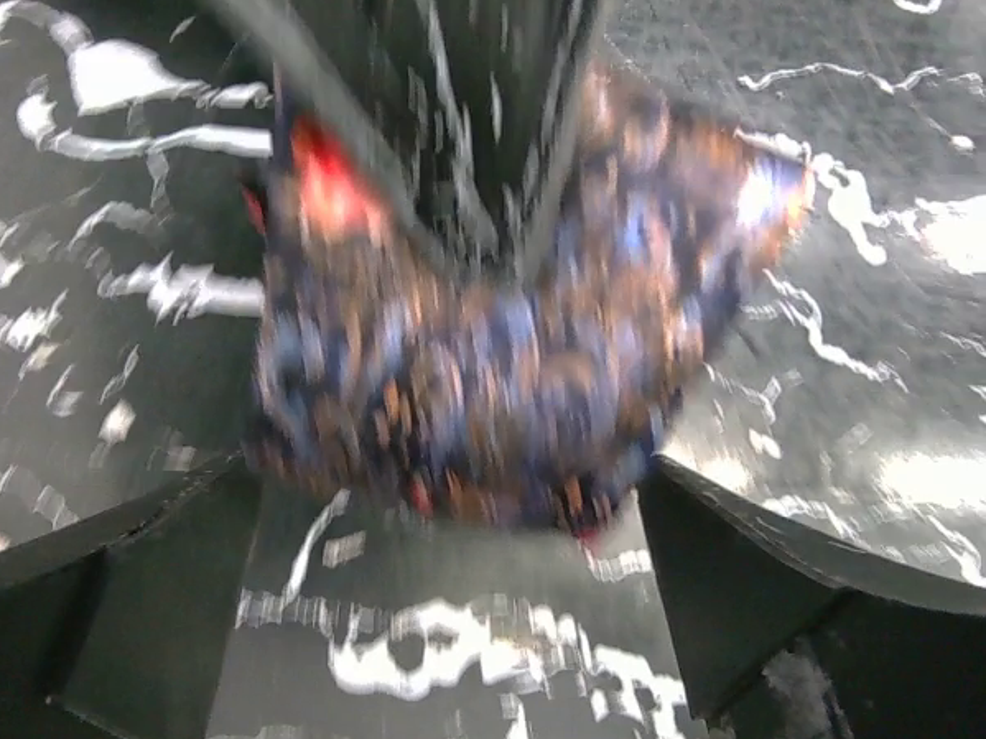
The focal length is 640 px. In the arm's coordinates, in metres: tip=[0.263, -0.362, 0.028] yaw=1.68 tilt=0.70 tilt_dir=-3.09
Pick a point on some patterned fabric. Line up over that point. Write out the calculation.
Patterned fabric: pixel (486, 402)
Going straight down, the gripper lands at: (450, 448)
Offset right in the picture: about 0.002 m
Offset up in the picture: about 0.026 m
Picture right, in the arm's axes = (cos(yaw), sin(yaw)) = (cos(1.68), sin(1.68)) = (-0.109, 0.994)
Picture up, in the arm's axes = (-sin(yaw), cos(yaw)) = (-0.994, -0.109)
Move = offset right * picture right + offset up * picture up = 0.002 * (-0.109, 0.994) + 0.026 * (-0.994, -0.109) = (-0.026, -0.001) m
Target = tip + move = (0.263, -0.362) + (-0.026, -0.001) = (0.237, -0.363) m
Length of the move = sqrt((-0.026)^2 + (-0.001)^2) = 0.026 m
Lined up to begin with (within 0.02 m)? 0.026 >= 0.02, so no
